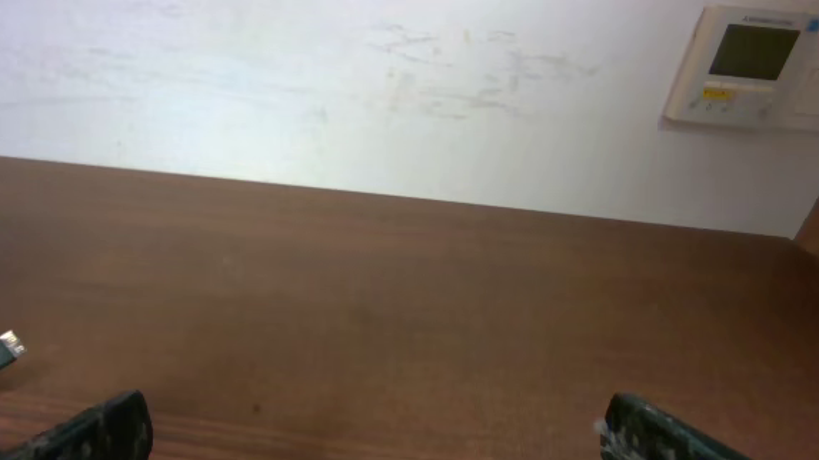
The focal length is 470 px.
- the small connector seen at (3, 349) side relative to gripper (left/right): left
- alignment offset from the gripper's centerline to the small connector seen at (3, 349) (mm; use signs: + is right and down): -239, 104
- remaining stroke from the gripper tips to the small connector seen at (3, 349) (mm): 166
